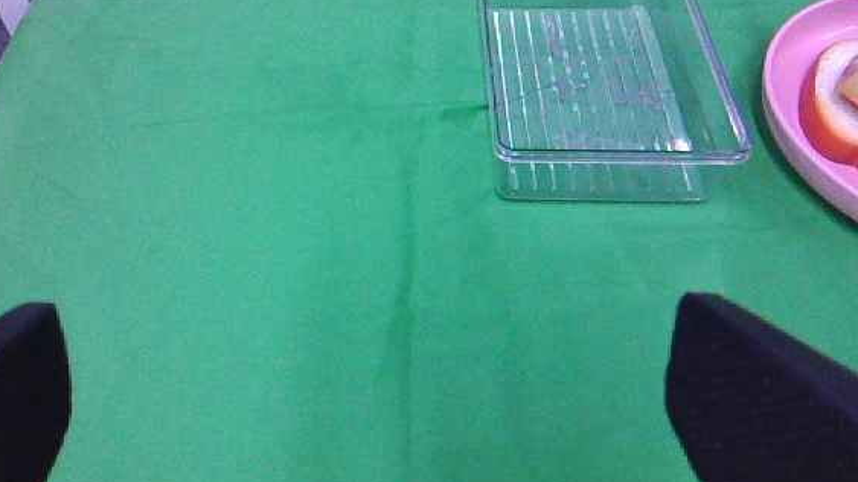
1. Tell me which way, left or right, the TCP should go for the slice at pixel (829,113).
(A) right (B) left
A
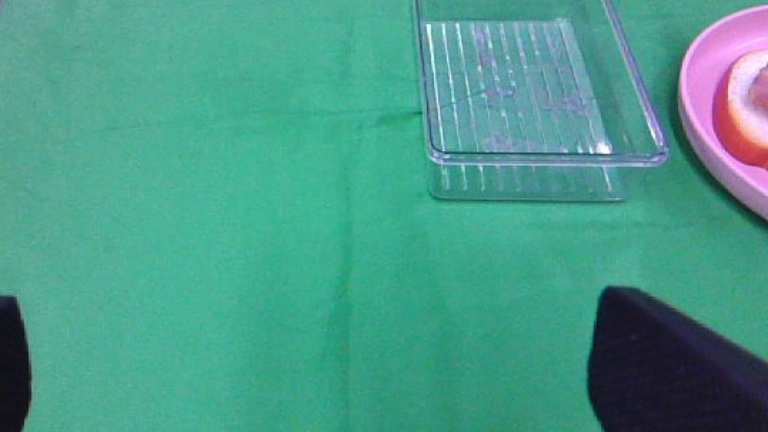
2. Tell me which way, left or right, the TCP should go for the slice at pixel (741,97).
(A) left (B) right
B
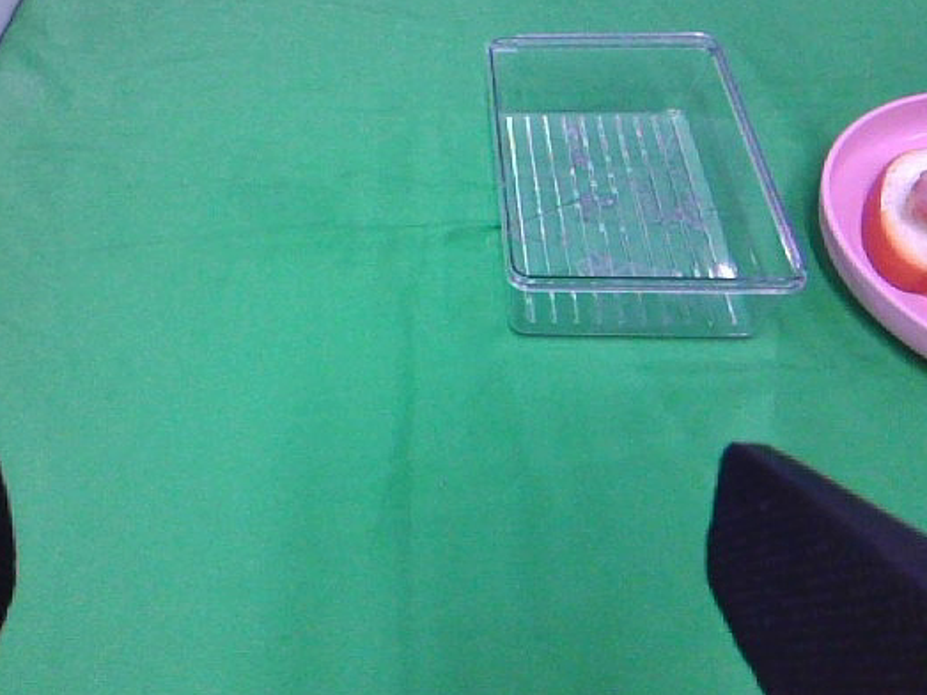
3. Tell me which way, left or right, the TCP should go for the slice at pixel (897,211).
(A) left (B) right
B
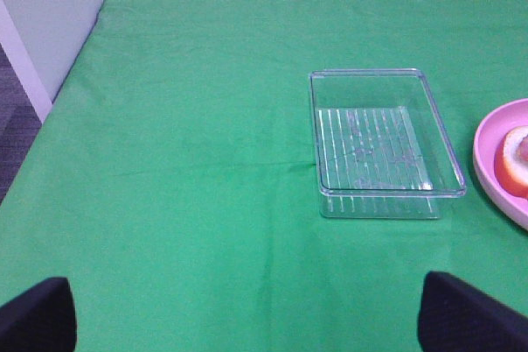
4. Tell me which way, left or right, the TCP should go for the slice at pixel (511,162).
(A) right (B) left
A
